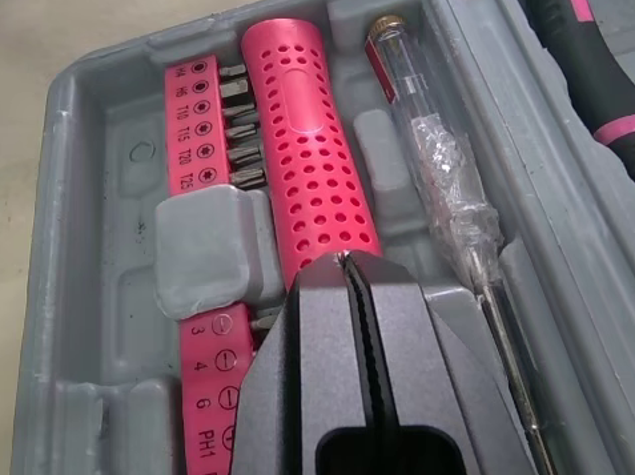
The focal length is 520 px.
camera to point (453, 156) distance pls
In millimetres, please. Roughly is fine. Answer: 121 mm.
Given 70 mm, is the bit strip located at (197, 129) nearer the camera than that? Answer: Nope.
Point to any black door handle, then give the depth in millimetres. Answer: Black door handle not found.
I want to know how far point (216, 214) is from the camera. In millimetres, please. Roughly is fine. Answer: 121 mm.
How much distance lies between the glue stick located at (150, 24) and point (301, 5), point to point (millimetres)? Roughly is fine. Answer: Glue stick not visible.
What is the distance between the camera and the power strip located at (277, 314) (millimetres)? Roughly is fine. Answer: Not in frame.
